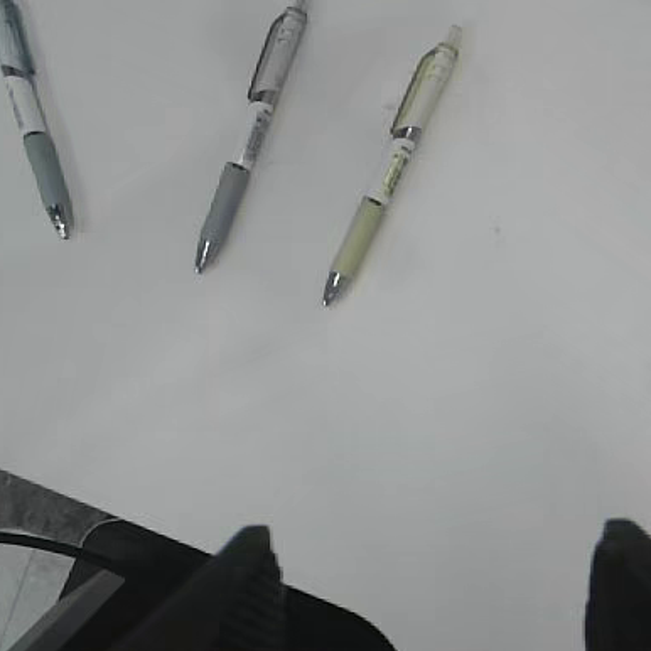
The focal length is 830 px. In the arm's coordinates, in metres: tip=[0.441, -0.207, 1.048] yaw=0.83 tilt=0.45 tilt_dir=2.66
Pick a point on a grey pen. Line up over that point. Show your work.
Grey pen: pixel (284, 37)
Where the gripper would land: (489, 430)
Gap right in the picture ~ -0.099 m
Gap up in the picture ~ 0.191 m
Picture right, in the arm's axes = (cos(yaw), sin(yaw)) = (cos(0.83), sin(0.83)) = (0.675, 0.738)
Picture up, in the arm's axes = (-sin(yaw), cos(yaw)) = (-0.738, 0.675)
Move = gap right * picture right + gap up * picture up = -0.099 * (0.675, 0.738) + 0.191 * (-0.738, 0.675) = (-0.208, 0.056) m
New position = tip + move = (0.441, -0.207) + (-0.208, 0.056) = (0.233, -0.151) m
Distance to move = sqrt((-0.208)**2 + 0.056**2) = 0.215 m
Lined up before moving (within 0.02 m)? 0.215 >= 0.02, so no
